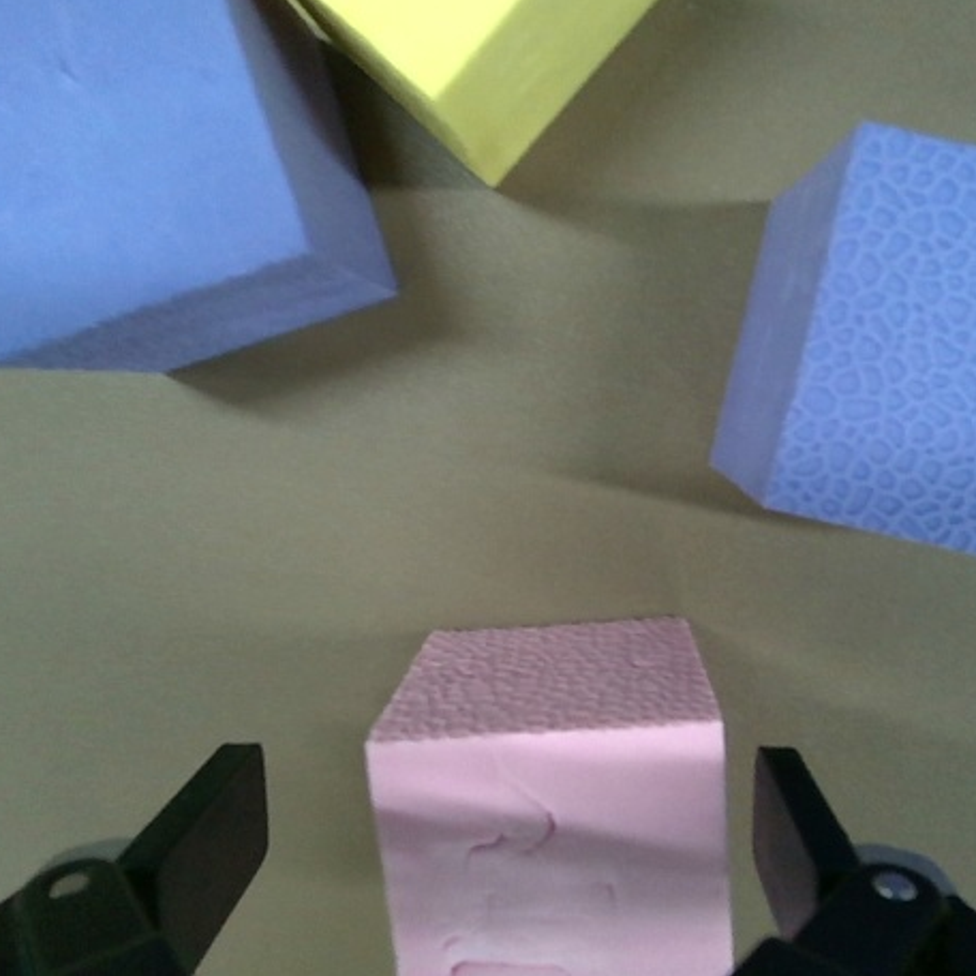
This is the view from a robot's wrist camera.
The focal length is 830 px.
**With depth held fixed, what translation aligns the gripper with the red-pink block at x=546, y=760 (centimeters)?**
You'd go 0.8 centimeters right and 1.8 centimeters up.

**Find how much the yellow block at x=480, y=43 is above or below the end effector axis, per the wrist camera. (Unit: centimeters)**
Jog 13.1 centimeters up.

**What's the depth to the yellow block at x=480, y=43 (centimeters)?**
Roughly 12.4 centimeters from the viewpoint.

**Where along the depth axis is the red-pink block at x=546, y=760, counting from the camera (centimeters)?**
It's about 13.7 centimeters away.

